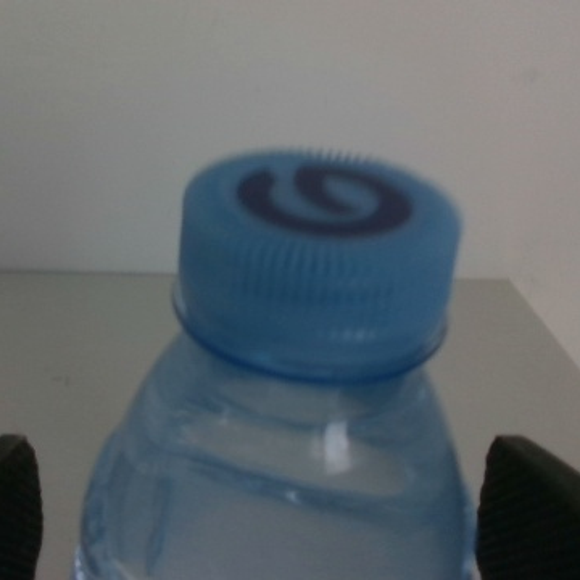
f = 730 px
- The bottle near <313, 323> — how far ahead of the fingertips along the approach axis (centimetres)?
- 20.3 centimetres
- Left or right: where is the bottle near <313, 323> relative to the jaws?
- right
